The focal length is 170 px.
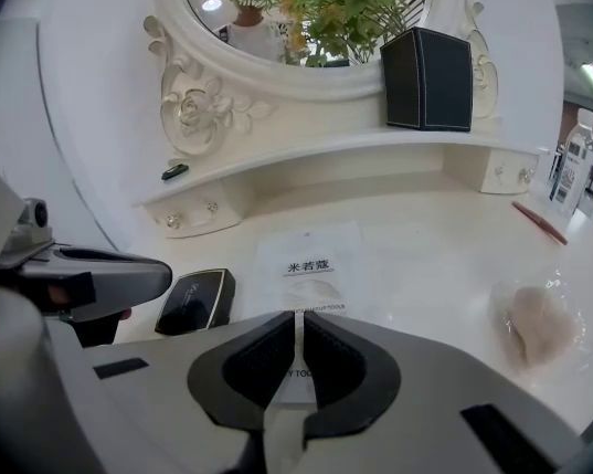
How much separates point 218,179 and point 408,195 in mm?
263

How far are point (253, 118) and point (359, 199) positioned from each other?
0.712 ft

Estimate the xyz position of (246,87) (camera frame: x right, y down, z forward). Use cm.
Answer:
(-8.0, -23.1, 20.1)

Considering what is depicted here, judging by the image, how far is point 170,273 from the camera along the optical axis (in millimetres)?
116

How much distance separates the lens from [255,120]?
0.787 feet

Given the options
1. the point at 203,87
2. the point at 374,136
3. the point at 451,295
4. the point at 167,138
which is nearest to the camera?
the point at 451,295

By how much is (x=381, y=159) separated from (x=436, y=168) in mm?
122

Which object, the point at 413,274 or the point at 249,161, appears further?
the point at 249,161

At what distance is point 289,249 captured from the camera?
176 mm

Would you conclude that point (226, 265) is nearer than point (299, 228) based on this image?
Yes

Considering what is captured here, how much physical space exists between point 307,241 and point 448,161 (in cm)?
31.1

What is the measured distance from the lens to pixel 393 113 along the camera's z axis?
175mm

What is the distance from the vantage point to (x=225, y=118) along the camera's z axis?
236 mm

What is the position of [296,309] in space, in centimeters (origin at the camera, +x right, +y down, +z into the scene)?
(0.0, 5.5, 12.1)

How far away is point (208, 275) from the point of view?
145 millimetres

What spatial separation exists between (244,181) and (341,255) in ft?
0.647

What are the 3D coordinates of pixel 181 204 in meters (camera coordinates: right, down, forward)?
(-0.165, -0.045, 0.212)

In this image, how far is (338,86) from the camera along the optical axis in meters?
0.188

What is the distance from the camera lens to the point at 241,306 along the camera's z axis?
0.441 feet

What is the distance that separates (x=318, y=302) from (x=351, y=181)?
22.6 centimetres

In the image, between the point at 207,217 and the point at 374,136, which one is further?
the point at 207,217

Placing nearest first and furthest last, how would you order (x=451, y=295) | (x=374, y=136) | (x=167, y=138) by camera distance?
(x=451, y=295)
(x=374, y=136)
(x=167, y=138)

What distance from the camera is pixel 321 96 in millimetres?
202
